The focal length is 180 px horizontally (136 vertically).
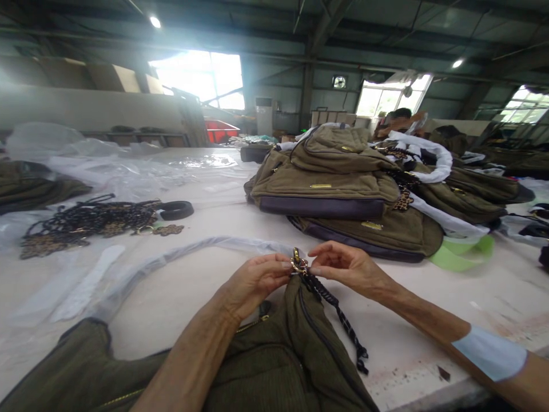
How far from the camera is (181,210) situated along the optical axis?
561mm

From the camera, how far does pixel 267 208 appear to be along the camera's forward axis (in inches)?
15.72

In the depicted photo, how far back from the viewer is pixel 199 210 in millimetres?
588

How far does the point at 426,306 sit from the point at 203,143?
2.81 metres

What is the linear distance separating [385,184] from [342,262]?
237mm

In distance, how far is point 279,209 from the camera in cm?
39.2

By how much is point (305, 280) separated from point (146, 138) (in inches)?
105.44

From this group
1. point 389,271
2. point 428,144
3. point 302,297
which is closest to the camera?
point 302,297

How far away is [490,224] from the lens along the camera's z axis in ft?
1.43

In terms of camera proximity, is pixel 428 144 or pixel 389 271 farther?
pixel 428 144

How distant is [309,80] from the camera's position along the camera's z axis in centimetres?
517.0

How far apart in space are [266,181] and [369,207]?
241mm

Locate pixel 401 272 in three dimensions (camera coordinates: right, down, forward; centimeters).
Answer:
(25.2, 17.5, 33.0)

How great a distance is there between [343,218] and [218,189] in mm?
544

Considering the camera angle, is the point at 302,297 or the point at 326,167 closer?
the point at 302,297

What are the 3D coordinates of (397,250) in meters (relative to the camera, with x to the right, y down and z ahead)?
(0.254, 0.121, 0.343)

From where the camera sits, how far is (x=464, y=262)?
0.33 meters

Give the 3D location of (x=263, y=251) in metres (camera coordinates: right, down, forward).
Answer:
(-0.019, 0.112, 0.340)

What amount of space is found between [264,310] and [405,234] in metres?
0.32

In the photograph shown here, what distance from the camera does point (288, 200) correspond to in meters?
0.38

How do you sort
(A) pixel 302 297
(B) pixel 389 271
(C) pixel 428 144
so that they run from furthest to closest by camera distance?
(C) pixel 428 144 → (B) pixel 389 271 → (A) pixel 302 297

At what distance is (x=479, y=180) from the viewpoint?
365 mm
